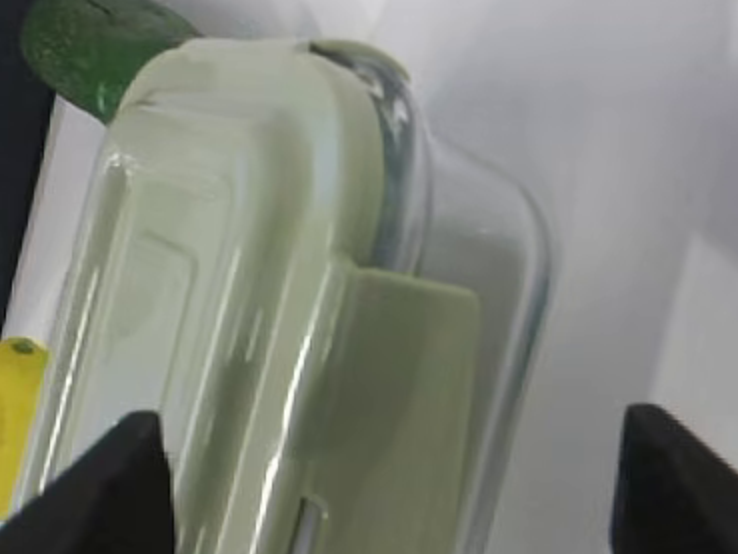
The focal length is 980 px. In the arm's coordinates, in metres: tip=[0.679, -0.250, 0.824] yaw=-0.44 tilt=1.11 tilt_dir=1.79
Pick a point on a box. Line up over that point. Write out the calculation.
Box: pixel (295, 427)
Spot straight below the gripper: (671, 508)
Error right in the image ≈ -0.020 m
Error up in the image ≈ 0.009 m
Image right, in the arm's axes = (cos(yaw), sin(yaw)) = (cos(-0.44), sin(-0.44)) = (0.905, -0.426)
Image up, in the arm's axes = (-sin(yaw), cos(yaw)) = (0.426, 0.905)
Move = error right × image right + error up × image up = -0.020 × (0.905, -0.426) + 0.009 × (0.426, 0.905) = (-0.014, 0.017) m
Goal = tip + move = (0.679, -0.250) + (-0.014, 0.017) = (0.665, -0.233) m
Length of the move = √((-0.014)² + 0.017²) = 0.022 m
Lined up before moving (within 0.02 m)? 0.022 ≥ 0.02, so no
